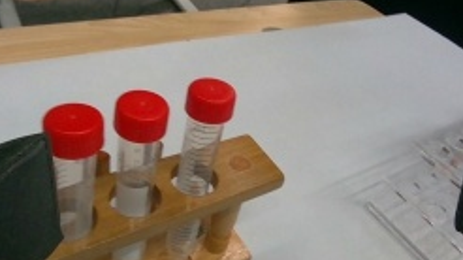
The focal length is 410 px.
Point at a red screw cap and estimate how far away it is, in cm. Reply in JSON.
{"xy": [211, 93], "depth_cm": 17.0}
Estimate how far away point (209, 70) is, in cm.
42.1
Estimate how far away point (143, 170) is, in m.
0.166
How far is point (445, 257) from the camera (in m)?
0.298
